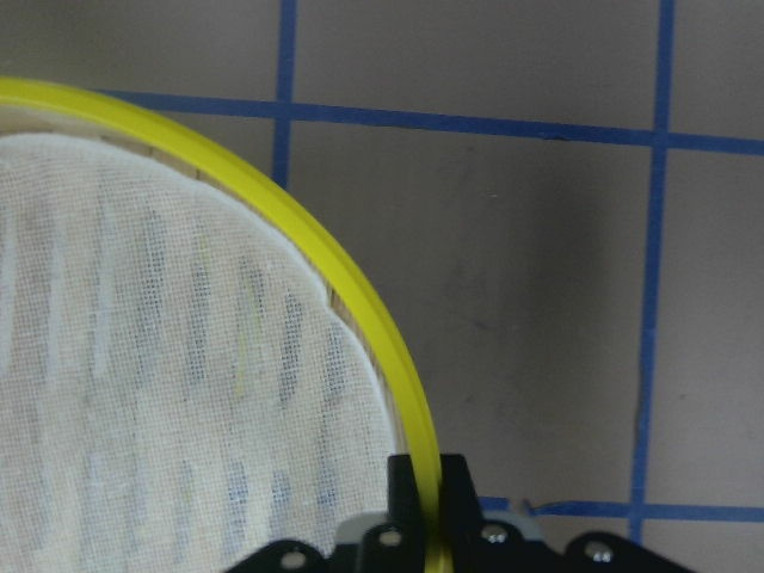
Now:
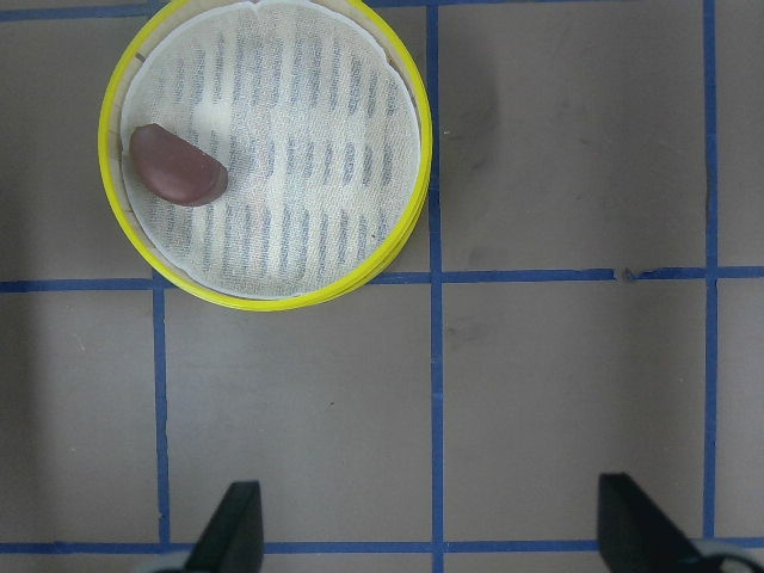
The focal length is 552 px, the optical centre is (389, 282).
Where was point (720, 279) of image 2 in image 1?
[647, 520]
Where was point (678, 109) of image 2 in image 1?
[608, 293]
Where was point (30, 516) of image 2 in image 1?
out of view
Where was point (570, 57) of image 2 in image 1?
[469, 214]
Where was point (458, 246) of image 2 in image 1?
hidden
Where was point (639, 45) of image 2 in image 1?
[562, 205]
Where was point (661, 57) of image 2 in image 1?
[590, 224]
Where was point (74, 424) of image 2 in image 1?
out of view
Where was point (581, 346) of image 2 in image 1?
out of view
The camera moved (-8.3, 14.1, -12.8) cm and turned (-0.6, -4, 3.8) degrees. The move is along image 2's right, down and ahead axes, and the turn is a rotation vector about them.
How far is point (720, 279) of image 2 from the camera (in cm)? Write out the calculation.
Same point in image 1: (647, 520)
Lens distortion: small
With the camera's turn undone = (647, 520) rotated by (0.6, 4, -3.8) degrees = (710, 502)
Parallax in y = 502 - 279 = 223 px
Pixels from centre = 502 - 282 = 220 px
Depth = (focal length * move down - pixels from centre * move ahead) / parallax = (552 * 14.1 - 220 * (-12.8)) / 223 = (7783.2 - (-2816)) / 223 = 10599.2 / 223 = 47.5 cm
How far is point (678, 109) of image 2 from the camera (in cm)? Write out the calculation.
Same point in image 1: (608, 293)
Lens distortion: small
With the camera's turn undone = (608, 293) rotated by (0.6, 4, -3.8) degrees = (654, 271)
Parallax in y = 271 - 109 = 162 px
Pixels from centre = 271 - 282 = -11 px
Depth = (focal length * move down - pixels from centre * move ahead) / parallax = (552 * 14.1 - (-11) * (-12.8)) / 162 = (7783.2 - 140.8) / 162 = 7642.4 / 162 = 47.2 cm
